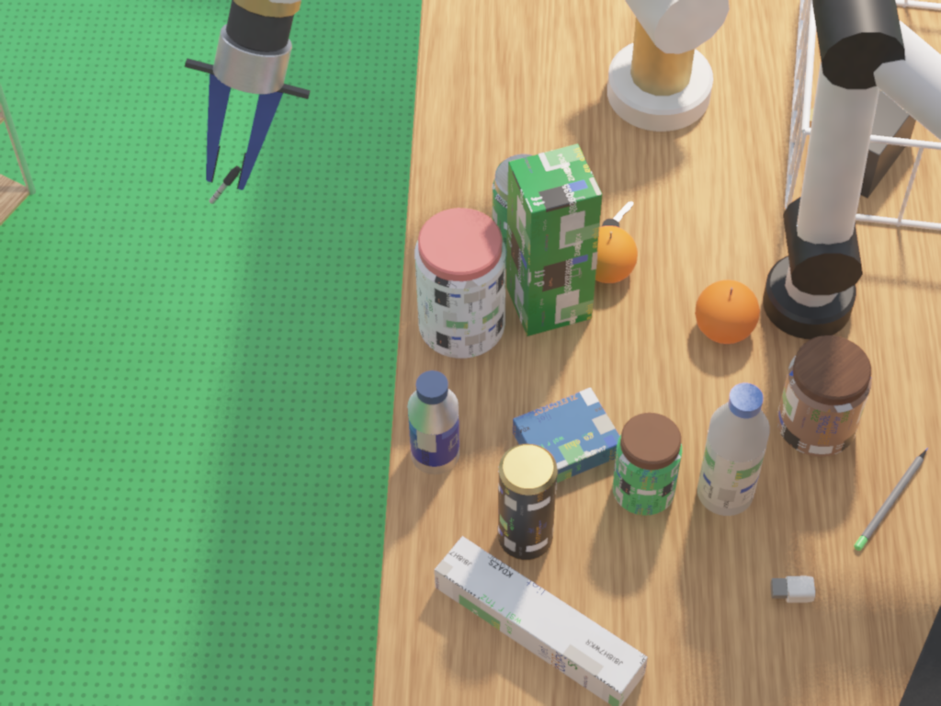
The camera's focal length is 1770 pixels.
estimated depth of the key seen at (617, 218) (meters)	1.9
3D distance between the box seen at (552, 238) and the plug seen at (793, 588) (meters)	0.4
distance from camera to the plug seen at (793, 588) (meters)	1.7
the box seen at (552, 238) distance to camera (meters)	1.7
sensor-to-spot at (480, 164) distance (meters)	2.0
camera-to-spot at (377, 222) distance (meters)	2.8
